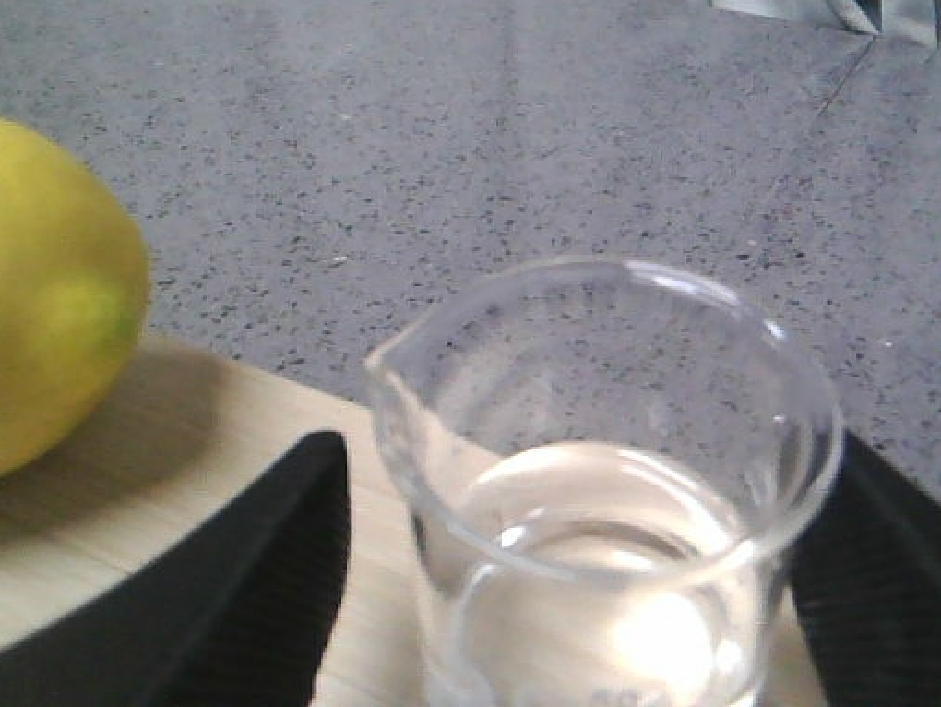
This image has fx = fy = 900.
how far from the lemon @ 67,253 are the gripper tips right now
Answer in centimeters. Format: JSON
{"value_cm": 8.6}
